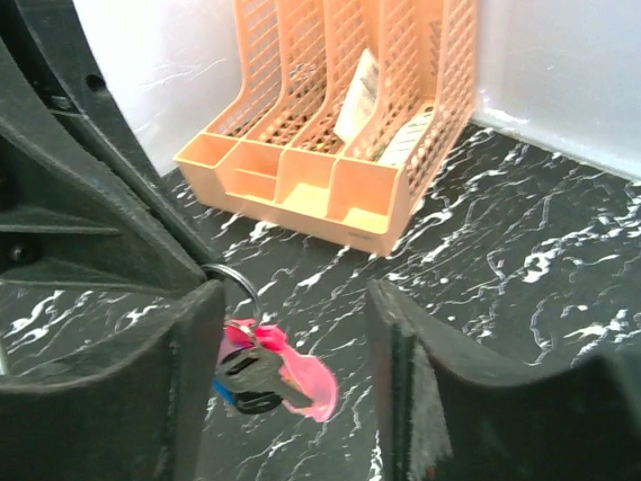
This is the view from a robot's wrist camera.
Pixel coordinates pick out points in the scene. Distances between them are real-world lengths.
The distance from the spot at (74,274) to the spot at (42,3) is 0.090 m.
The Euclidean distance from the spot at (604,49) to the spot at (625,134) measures 0.106 m.
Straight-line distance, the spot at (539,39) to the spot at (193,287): 0.579 m.
